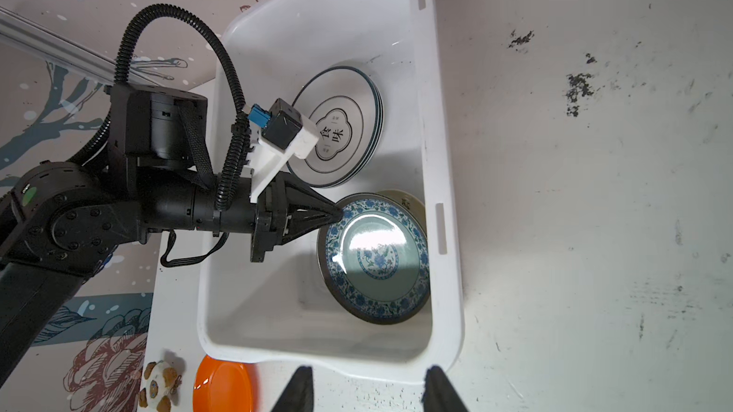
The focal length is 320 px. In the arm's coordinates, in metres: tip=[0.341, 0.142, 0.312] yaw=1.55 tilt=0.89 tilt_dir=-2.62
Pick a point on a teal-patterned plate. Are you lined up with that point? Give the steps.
Teal-patterned plate: pixel (371, 250)
Going straight down, the gripper lands at: (514, 316)
Gap right in the picture ≈ -0.142 m
Gap up in the picture ≈ 0.069 m
Picture right, in the arm's axes = (cos(yaw), sin(yaw)) = (cos(1.55), sin(1.55)) = (0.021, 1.000)
Picture up, in the arm's axes = (-sin(yaw), cos(yaw)) = (-1.000, 0.021)
Move = gap right · picture right + gap up · picture up = -0.142 · (0.021, 1.000) + 0.069 · (-1.000, 0.021) = (-0.072, -0.141) m
Target = tip + move = (0.341, 0.142) + (-0.072, -0.141) = (0.269, 0.001) m
Length of the move = √((-0.072)² + (-0.141)²) = 0.158 m
Lined up (within 0.02 m)? 0.158 ≥ 0.02, so no
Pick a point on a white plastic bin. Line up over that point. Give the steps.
White plastic bin: pixel (355, 14)
Going straight down, the gripper lands at: (514, 316)
Gap right in the picture ≈ -0.145 m
Gap up in the picture ≈ 0.363 m
Picture right, in the arm's axes = (cos(yaw), sin(yaw)) = (cos(1.55), sin(1.55)) = (0.021, 1.000)
Picture up, in the arm's axes = (-sin(yaw), cos(yaw)) = (-1.000, 0.021)
Move = gap right · picture right + gap up · picture up = -0.145 · (0.021, 1.000) + 0.363 · (-1.000, 0.021) = (-0.366, -0.137) m
Target = tip + move = (0.341, 0.142) + (-0.366, -0.137) = (-0.025, 0.005) m
Length of the move = √((-0.366)² + (-0.137)²) = 0.391 m
Lined up already (within 0.02 m)? 0.391 ≥ 0.02, so no
